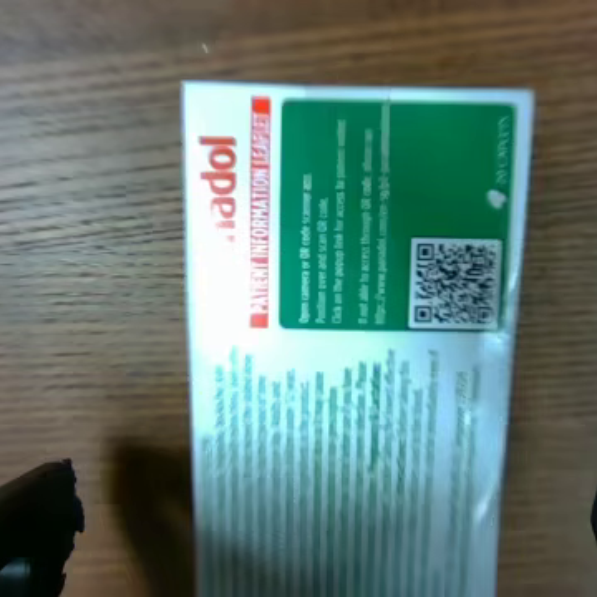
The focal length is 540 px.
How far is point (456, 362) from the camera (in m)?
0.084
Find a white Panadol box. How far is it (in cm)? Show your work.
Position in the image: (355, 183)
Edge pixels: (190, 338), (513, 342)
Size in pixels = sqrt((513 - 190)^2 + (342 - 338)^2) = 323 px
Physical size ≈ 5.0 cm
Distance from the camera = focal length * physical size / size in pixels = 540 * 5.0 / 323 = 8.4 cm
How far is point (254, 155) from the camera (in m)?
0.080
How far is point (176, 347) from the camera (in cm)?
10.9
